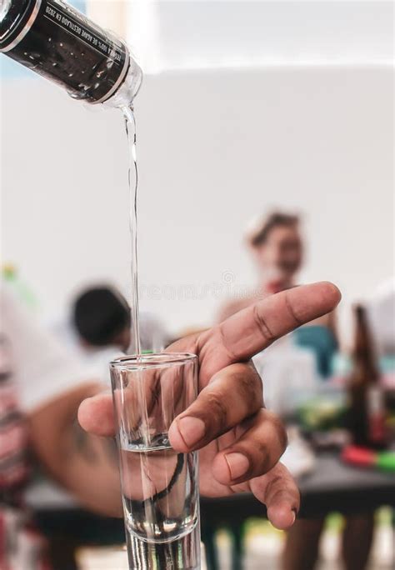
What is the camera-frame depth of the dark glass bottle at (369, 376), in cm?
151.5
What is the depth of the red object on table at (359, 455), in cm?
136.9
